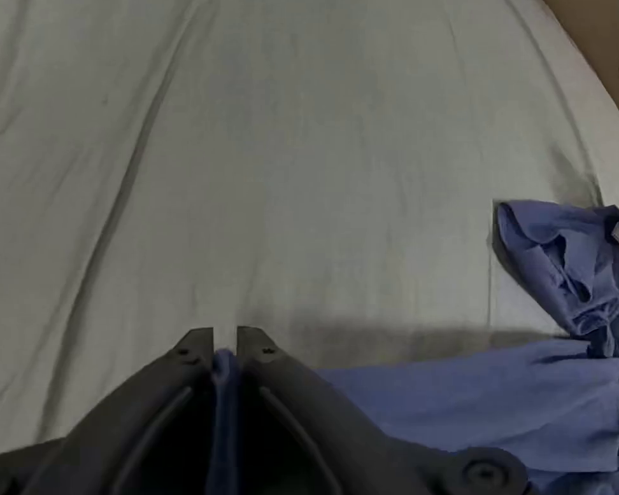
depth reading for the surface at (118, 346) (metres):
0.157
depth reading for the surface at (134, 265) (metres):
0.172
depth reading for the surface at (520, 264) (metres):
0.265
